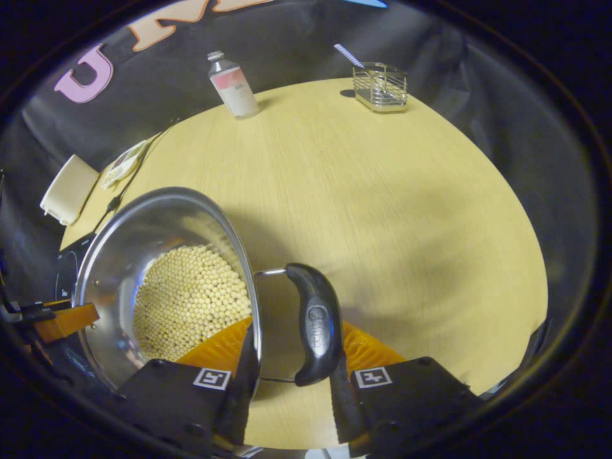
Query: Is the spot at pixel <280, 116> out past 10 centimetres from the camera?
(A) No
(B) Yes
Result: (B) Yes
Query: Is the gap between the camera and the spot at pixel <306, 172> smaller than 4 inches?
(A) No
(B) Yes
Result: (A) No
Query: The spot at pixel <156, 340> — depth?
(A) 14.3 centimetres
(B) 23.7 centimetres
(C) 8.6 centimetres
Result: (A) 14.3 centimetres
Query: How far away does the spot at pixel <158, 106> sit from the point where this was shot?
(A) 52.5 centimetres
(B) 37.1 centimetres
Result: (B) 37.1 centimetres
